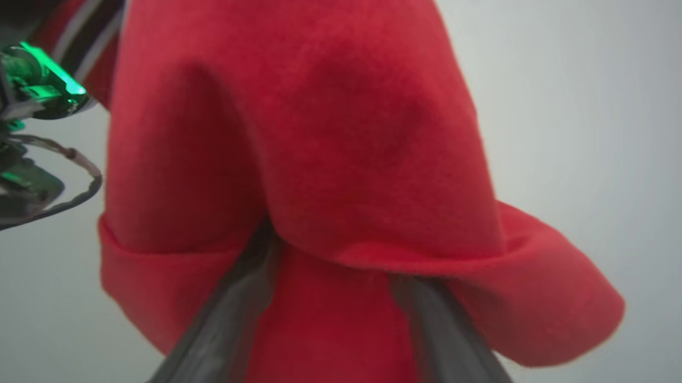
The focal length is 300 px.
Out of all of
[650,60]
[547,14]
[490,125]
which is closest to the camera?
[650,60]

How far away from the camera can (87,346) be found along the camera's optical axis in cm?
47.0

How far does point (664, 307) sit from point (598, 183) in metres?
0.16

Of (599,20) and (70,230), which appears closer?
(599,20)

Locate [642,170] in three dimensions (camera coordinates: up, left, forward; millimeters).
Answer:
(24, -333, 310)

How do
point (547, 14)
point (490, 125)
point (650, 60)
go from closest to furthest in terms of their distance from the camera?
point (650, 60) < point (547, 14) < point (490, 125)

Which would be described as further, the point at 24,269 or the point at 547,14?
the point at 24,269

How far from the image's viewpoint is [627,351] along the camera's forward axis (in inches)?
13.53

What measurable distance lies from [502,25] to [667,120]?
8.46 inches

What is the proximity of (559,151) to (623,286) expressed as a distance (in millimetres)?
185

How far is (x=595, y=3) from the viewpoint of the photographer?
31.3cm

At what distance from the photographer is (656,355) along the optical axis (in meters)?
0.32

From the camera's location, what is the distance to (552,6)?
1.124 feet

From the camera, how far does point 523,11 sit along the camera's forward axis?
1.199 ft

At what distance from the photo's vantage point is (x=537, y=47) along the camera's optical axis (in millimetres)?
363

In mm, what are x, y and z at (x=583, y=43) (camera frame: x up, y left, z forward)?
(168, -273, 329)

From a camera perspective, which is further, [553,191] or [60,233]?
[60,233]

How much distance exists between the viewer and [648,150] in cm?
30.3

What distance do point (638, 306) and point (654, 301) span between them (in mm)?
18

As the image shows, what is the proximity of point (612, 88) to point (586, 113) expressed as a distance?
0.03 m

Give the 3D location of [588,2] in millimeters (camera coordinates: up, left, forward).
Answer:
(208, -271, 318)

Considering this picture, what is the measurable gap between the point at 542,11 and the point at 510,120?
0.422ft

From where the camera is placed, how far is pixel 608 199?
0.34 meters
